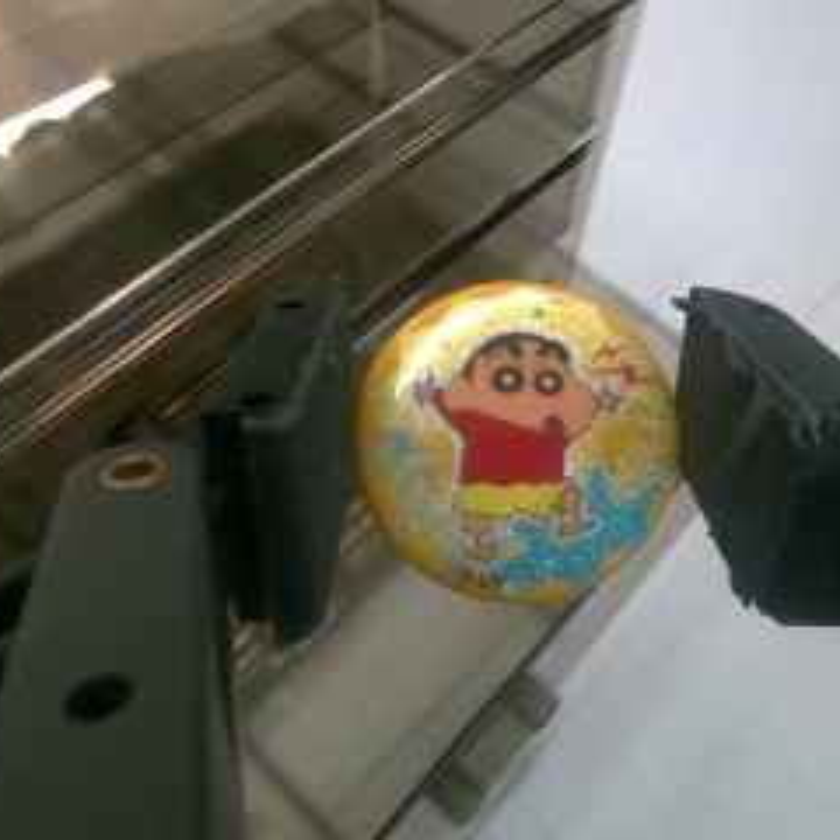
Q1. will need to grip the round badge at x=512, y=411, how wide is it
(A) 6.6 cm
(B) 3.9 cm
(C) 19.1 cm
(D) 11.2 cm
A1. (B) 3.9 cm

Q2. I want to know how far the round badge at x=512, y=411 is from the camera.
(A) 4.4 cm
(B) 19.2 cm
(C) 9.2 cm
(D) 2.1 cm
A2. (C) 9.2 cm

